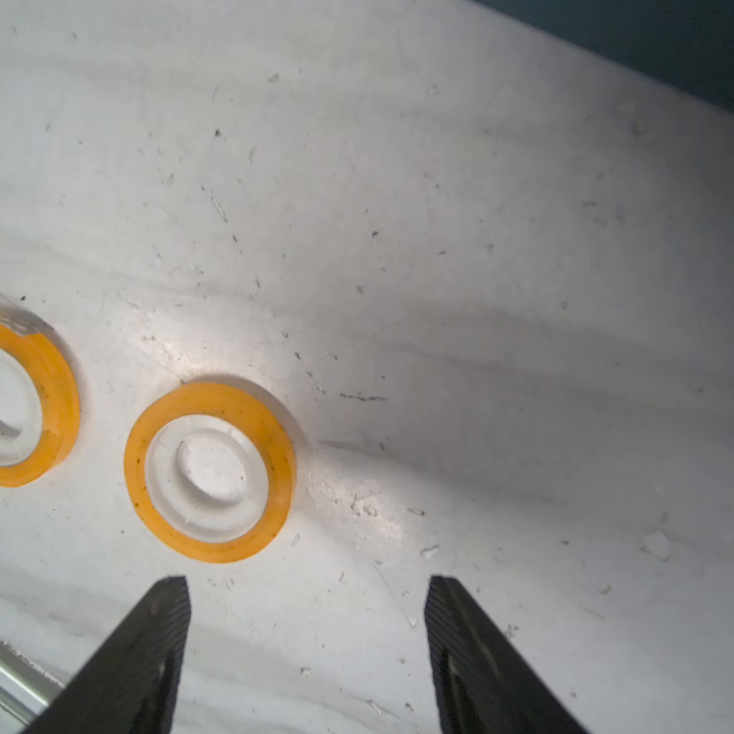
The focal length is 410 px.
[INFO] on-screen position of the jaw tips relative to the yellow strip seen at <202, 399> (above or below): below
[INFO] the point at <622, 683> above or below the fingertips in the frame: below
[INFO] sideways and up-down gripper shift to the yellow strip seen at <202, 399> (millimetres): left by 32; up by 26
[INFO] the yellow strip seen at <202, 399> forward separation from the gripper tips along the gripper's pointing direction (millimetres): 41
